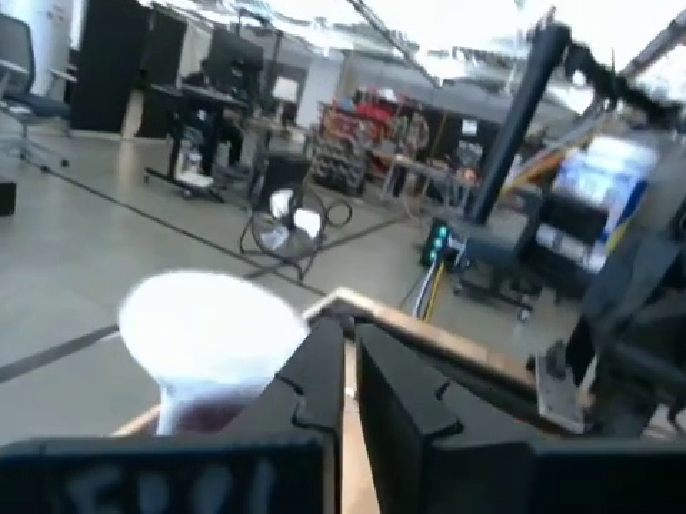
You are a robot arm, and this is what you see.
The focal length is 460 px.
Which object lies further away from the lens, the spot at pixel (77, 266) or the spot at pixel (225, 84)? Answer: The spot at pixel (225, 84)
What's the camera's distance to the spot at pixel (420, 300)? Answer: Roughly 114 centimeters
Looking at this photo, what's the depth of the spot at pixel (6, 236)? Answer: Roughly 239 centimeters
